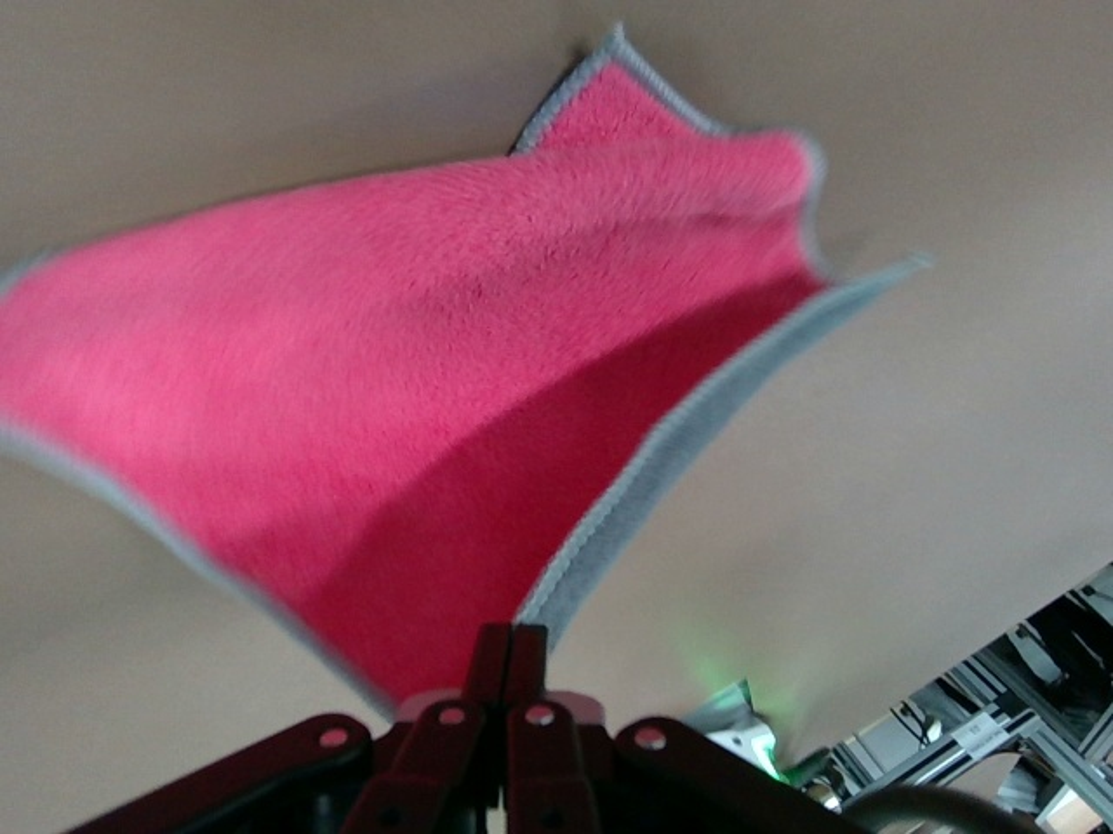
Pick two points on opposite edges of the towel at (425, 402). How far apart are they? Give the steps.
True size ≈ 26.8 cm
Endpoints: (135, 518), (812, 250)
Size in the image = √((812 − 135)² + (518 − 250)²) = 728 px
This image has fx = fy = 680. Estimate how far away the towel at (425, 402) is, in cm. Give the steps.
Depth = focal length × true size / size in the image = 680 × 26.8 / 728 = 25.0 cm
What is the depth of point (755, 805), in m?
0.09
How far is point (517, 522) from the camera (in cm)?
26.9
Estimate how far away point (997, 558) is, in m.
0.59
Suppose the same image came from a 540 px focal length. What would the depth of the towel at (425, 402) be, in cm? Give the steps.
Depth = focal length × true size / size in the image = 540 × 26.8 / 728 = 19.9 cm
